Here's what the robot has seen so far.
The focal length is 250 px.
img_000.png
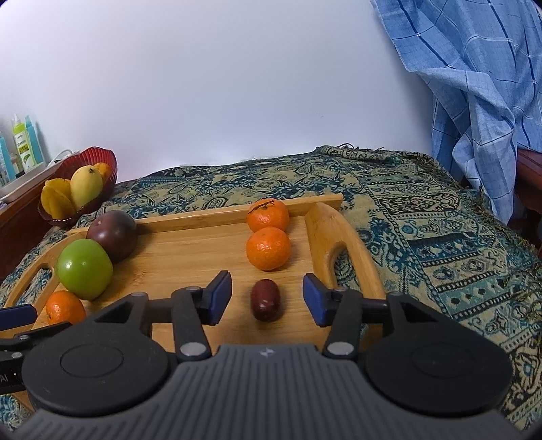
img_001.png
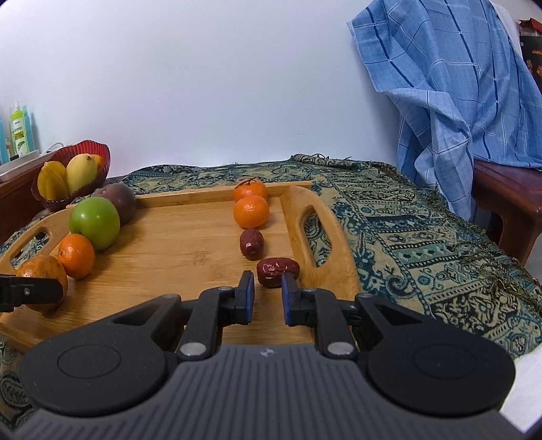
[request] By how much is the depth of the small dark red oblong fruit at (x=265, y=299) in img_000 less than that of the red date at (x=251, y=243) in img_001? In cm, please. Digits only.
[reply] 4.5
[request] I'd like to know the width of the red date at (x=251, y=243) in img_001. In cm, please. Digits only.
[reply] 2.0
